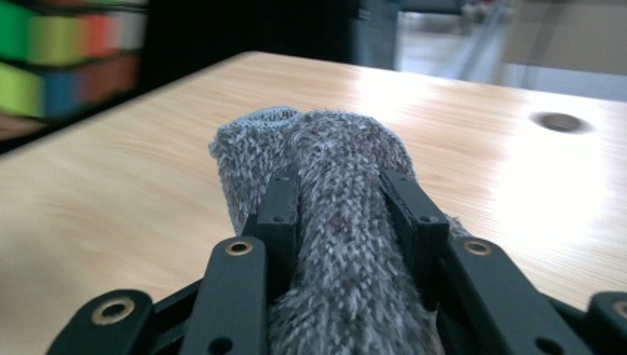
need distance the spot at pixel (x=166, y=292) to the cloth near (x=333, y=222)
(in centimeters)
19.3 cm
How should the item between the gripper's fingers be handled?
Grip it gently but securely
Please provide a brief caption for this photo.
Gripper holding fuzzy fabric above a table
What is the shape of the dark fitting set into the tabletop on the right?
The fitting is round, appearing as an oval from this angle.
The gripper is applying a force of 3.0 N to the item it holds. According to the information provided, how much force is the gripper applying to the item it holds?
The gripper is applying a force of 3.0 N.
